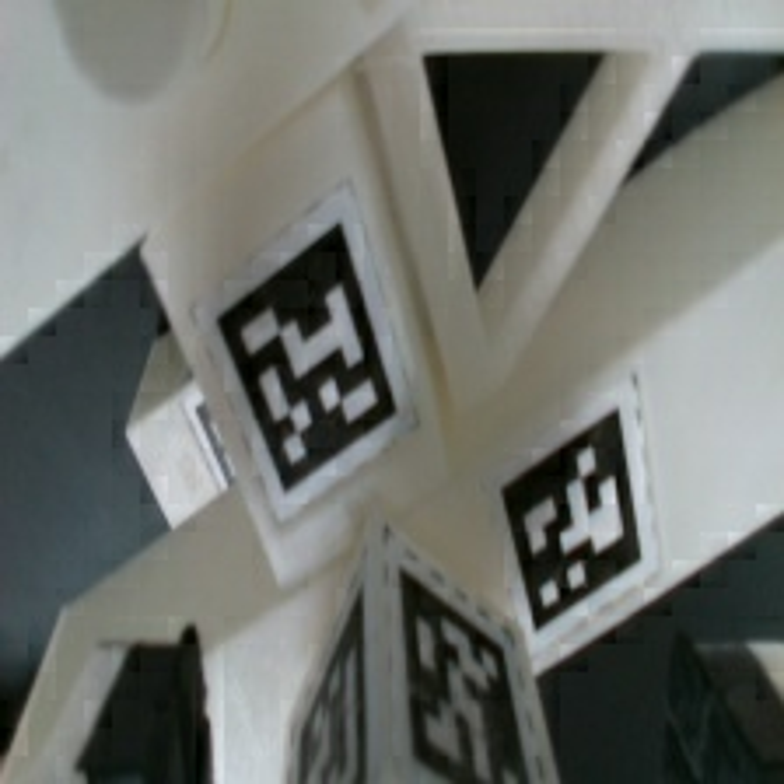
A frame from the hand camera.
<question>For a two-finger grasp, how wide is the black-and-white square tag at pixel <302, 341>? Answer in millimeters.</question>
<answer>Roughly 24 mm.</answer>
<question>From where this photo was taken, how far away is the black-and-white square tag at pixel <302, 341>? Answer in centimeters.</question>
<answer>That's 8.2 cm.</answer>
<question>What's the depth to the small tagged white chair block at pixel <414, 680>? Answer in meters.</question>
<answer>0.073 m, roughly.</answer>
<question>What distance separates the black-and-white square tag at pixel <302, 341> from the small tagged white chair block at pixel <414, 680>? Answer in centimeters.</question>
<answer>roughly 3.2 cm</answer>
